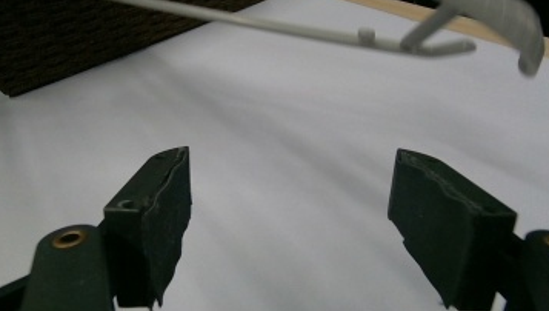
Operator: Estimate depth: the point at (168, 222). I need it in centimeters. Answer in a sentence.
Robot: The point at (168, 222) has a depth from the camera of 8.0 centimeters.
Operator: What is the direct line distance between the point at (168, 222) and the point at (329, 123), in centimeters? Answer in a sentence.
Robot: A straight line from the point at (168, 222) to the point at (329, 123) would be 23.2 centimeters long.
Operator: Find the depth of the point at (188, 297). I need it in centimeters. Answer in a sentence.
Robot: The distance from the camera to the point at (188, 297) comes out to 19.4 centimeters.
